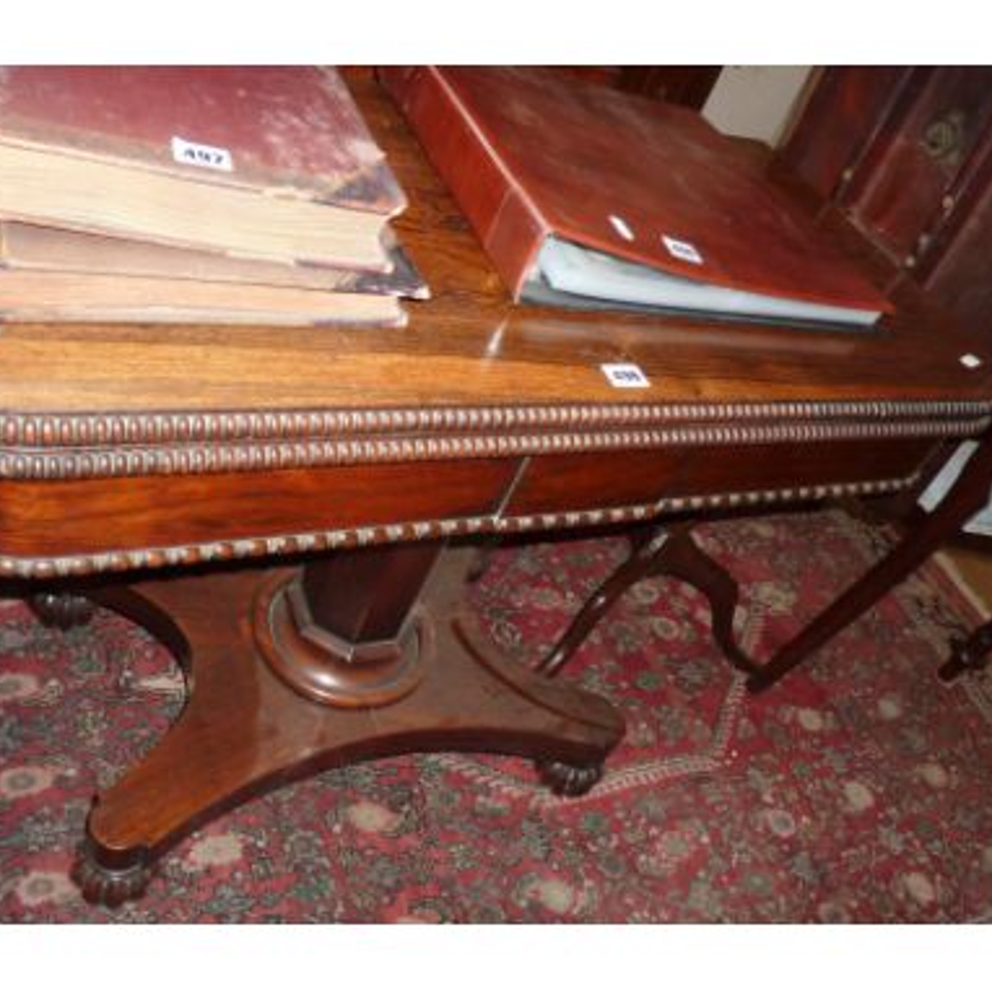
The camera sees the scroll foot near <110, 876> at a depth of 53.5 in.
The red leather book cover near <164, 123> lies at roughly 34.1 in from the camera.
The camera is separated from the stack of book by 32.9 in.
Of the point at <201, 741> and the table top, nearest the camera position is the table top.
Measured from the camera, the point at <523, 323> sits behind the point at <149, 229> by 8.7 in.
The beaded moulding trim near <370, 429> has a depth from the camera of 35.8 in.
